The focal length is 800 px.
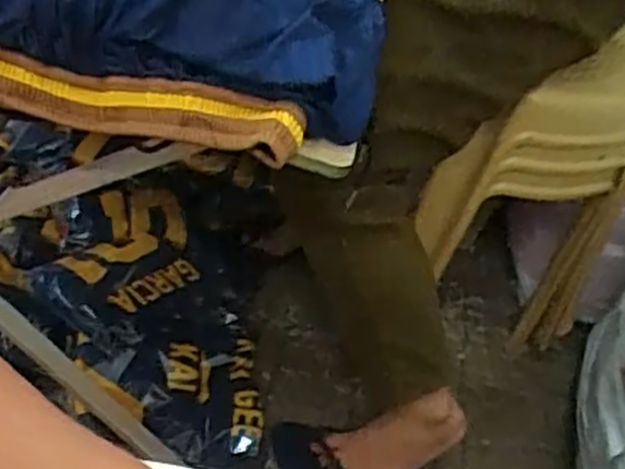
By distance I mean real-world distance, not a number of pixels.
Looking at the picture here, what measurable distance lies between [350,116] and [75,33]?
0.211 meters

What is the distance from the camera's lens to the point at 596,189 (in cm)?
112.1

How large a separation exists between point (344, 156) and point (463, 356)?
85.7 cm

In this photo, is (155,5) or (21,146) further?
(21,146)

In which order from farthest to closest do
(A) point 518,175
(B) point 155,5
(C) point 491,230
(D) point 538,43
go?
(C) point 491,230 → (A) point 518,175 → (D) point 538,43 → (B) point 155,5

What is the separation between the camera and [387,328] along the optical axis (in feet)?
3.945

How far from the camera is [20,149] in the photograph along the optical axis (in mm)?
1293

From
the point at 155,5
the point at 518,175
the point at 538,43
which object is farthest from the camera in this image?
the point at 518,175

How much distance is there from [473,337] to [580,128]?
1.582ft

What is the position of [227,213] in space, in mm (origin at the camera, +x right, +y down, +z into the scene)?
(-152, -37, 1397)

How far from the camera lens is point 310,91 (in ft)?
1.924

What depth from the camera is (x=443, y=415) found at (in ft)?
3.549

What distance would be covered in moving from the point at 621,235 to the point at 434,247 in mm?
373

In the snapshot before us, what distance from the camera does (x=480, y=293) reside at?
1.472 metres

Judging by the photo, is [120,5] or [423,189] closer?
[120,5]

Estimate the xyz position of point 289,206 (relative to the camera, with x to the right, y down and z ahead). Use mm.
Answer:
(-42, -46, 1350)

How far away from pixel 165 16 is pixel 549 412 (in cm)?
93.0

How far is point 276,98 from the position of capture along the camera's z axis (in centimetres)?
59.2

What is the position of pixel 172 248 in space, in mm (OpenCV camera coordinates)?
(-223, 21, 1252)

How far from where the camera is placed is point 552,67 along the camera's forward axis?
38.10 inches

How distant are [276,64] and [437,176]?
1.560 feet

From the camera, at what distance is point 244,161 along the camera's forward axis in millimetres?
1333

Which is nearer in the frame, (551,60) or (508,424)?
(551,60)
